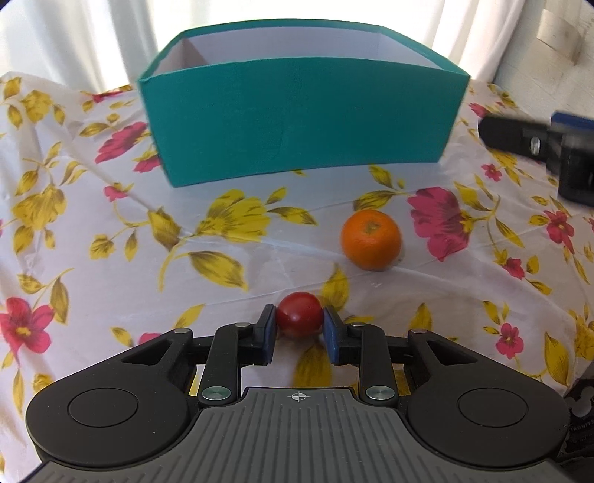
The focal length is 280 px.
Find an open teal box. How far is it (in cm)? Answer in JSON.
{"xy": [301, 119], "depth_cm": 20.3}
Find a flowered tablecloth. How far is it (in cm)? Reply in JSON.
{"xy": [111, 238], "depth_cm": 19.9}
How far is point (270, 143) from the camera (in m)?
0.218
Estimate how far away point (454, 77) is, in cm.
18.4
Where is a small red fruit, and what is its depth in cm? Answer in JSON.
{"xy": [299, 314], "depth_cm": 13.7}
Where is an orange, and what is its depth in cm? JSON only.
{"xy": [371, 240], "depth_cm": 17.0}
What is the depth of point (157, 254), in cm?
19.3
